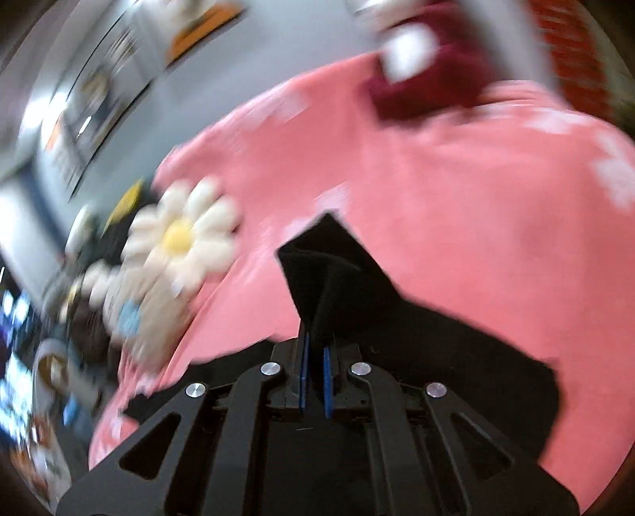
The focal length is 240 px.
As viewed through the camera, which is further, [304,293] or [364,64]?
[364,64]

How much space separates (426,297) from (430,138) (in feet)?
1.461

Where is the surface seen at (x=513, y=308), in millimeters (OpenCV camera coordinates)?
(267, 69, 245)

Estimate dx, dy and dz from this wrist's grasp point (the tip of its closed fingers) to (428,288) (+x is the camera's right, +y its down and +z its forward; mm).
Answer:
(177, 13, 230)

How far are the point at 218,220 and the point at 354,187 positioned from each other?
0.487m

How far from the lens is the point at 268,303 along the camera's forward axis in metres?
0.497

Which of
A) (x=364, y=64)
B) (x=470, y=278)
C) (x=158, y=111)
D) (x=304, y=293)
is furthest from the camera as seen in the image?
(x=158, y=111)

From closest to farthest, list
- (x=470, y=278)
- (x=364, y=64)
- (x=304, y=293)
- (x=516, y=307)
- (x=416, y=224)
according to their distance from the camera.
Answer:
(x=304, y=293) → (x=516, y=307) → (x=470, y=278) → (x=416, y=224) → (x=364, y=64)

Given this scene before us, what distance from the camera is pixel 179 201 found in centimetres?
86.4

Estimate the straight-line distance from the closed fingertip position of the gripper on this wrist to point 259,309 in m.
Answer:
0.391

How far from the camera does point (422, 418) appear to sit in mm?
60

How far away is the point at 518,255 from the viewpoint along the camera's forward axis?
0.831 ft

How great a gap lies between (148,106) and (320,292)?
1345mm

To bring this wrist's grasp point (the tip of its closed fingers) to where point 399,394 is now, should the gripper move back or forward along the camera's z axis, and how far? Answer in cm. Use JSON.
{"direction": "back", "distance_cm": 6.5}

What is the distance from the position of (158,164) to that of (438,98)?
1.251 meters

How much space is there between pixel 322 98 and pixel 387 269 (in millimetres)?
607

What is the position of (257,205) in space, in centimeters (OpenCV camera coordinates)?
(-20.6, -18.4, 82.1)

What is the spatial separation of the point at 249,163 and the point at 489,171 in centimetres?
76.6

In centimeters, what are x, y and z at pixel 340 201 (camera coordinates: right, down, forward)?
(6.6, -15.8, 67.0)

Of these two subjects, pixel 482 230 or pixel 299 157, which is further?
pixel 299 157

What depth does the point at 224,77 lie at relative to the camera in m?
0.754

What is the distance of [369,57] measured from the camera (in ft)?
1.920

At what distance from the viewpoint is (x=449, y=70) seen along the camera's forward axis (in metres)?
0.327

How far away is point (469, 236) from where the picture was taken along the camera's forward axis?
0.375 meters

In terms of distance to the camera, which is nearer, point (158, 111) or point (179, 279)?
point (179, 279)

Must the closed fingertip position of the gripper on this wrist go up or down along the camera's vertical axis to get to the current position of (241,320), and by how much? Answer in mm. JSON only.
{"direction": "down", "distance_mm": 96}

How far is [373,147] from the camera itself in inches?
25.75
